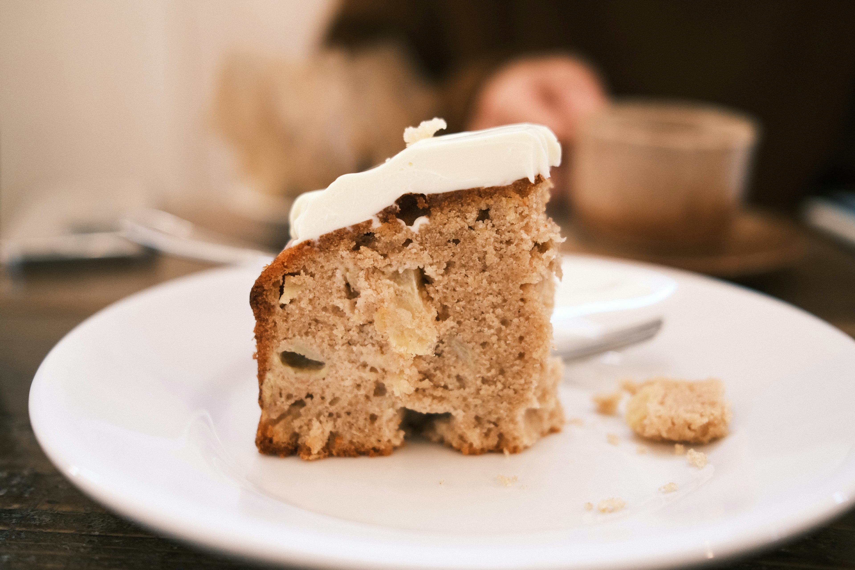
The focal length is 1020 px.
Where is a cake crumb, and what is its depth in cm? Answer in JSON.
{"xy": [679, 410], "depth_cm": 27.5}
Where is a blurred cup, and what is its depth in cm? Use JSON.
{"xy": [661, 174], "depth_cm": 40.8}
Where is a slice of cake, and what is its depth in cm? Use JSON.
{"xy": [415, 302], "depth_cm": 27.1}
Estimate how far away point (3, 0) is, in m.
0.595
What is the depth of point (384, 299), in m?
0.269
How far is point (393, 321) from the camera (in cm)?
27.1
